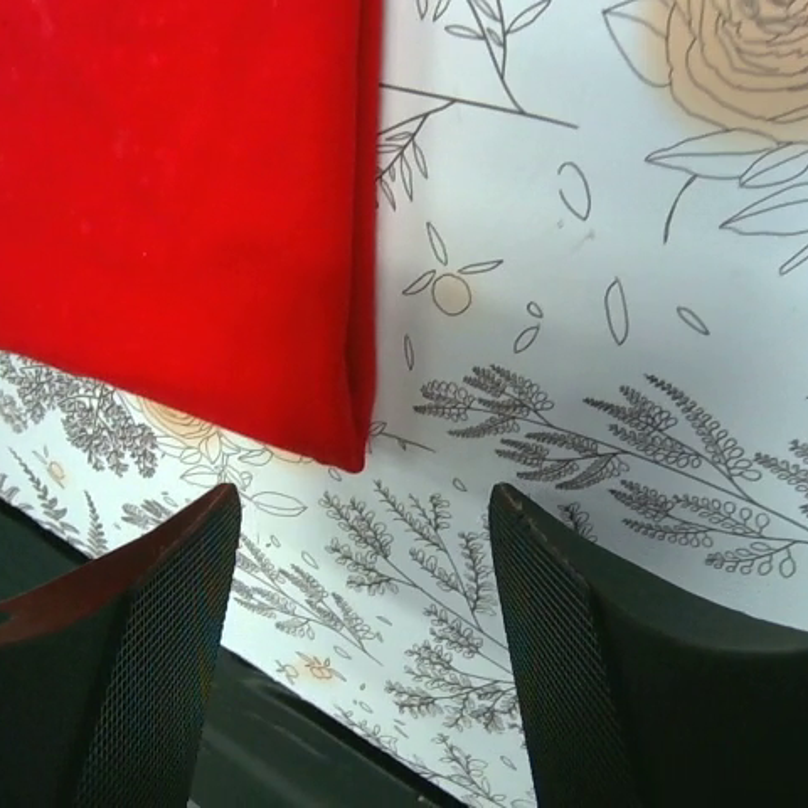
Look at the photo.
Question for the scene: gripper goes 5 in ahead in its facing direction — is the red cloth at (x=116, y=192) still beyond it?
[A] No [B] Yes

[A]

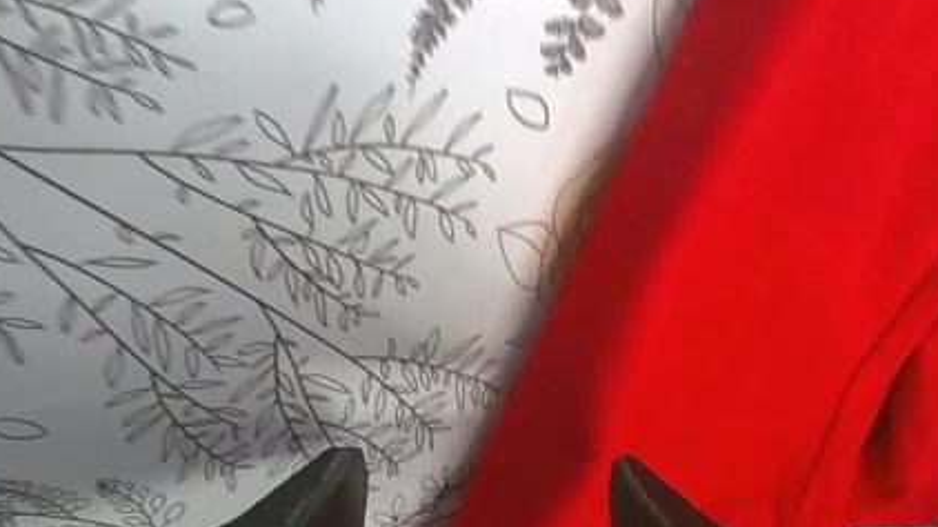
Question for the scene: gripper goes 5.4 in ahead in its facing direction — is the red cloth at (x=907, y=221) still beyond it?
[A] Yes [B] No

[B]

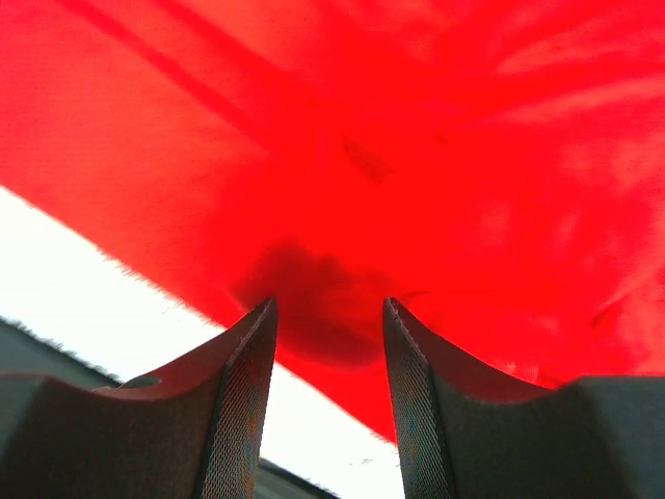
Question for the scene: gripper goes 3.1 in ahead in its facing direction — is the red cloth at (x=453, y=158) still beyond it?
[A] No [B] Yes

[A]

